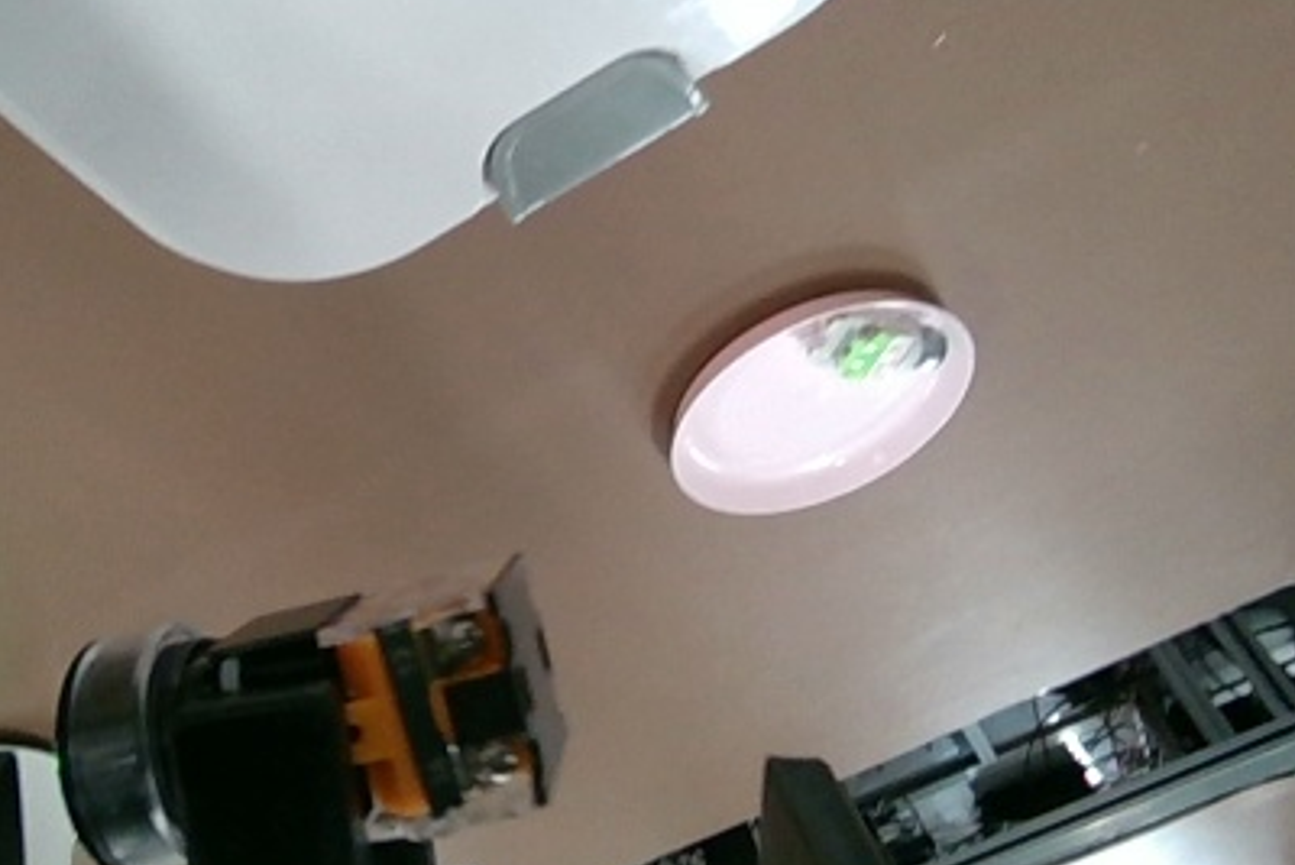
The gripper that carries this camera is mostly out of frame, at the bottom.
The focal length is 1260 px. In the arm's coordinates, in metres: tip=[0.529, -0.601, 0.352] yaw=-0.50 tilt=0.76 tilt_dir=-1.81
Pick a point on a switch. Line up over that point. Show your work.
Switch: pixel (412, 733)
Going straight down, the gripper lands at: (218, 10)
Offset right in the picture ≈ 0.007 m
Offset up in the picture ≈ -0.036 m
Picture right, in the arm's axes = (cos(yaw), sin(yaw)) = (cos(-0.50), sin(-0.50)) = (0.878, -0.479)
Picture up, in the arm's axes = (-sin(yaw), cos(yaw)) = (0.479, 0.878)
Move = offset right * picture right + offset up * picture up = 0.007 * (0.878, -0.479) + (-0.036) * (0.479, 0.878) = (-0.011, -0.035) m
Target = tip + move = (0.529, -0.601) + (-0.011, -0.035) = (0.518, -0.636) m
Length of the move = sqrt((-0.011)^2 + (-0.035)^2) = 0.037 m
Lined up before the move (within 0.02 m)? 0.037 >= 0.02, so no
